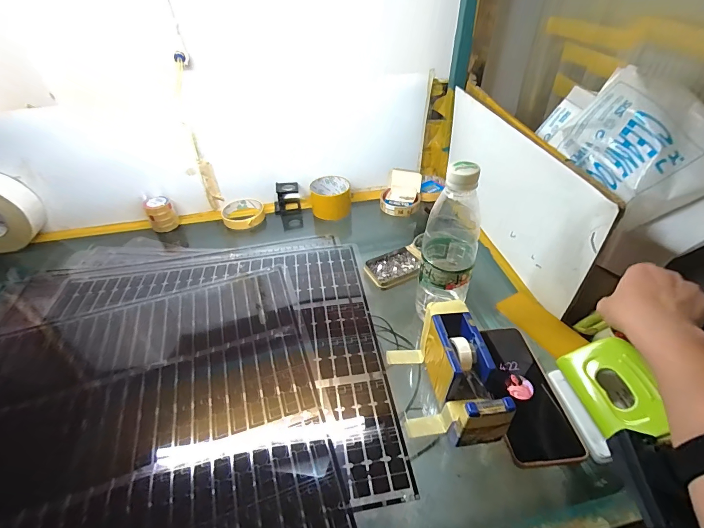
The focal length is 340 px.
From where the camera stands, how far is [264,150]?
2.478ft

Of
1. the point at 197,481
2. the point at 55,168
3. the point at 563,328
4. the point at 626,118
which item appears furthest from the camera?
the point at 55,168

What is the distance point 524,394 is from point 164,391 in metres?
0.421

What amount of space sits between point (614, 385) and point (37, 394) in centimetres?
68.9

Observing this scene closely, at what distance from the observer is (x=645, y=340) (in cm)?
29.3

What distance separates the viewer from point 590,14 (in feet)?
1.775

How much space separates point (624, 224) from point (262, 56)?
2.655 ft

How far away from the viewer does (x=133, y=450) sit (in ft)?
1.185

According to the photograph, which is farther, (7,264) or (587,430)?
(7,264)

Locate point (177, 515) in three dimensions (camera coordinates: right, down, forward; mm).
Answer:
(-163, 236, 317)

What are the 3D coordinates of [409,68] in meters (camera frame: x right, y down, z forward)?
(0.154, -0.522, 0.903)

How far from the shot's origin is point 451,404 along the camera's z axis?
0.357m

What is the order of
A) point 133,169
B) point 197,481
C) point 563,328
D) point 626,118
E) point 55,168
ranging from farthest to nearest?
point 133,169
point 55,168
point 563,328
point 626,118
point 197,481

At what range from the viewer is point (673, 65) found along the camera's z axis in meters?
0.419

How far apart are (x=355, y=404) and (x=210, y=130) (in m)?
0.551

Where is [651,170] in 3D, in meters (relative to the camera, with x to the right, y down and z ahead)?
(0.316, -0.098, 0.357)

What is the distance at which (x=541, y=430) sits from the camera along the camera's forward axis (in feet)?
1.533

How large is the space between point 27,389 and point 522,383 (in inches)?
23.91

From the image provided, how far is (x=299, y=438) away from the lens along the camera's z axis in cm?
36.3

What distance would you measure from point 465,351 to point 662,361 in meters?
0.155

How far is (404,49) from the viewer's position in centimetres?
88.1

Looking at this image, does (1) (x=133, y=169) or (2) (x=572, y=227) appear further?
(1) (x=133, y=169)

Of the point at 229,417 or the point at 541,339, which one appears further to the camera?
the point at 541,339
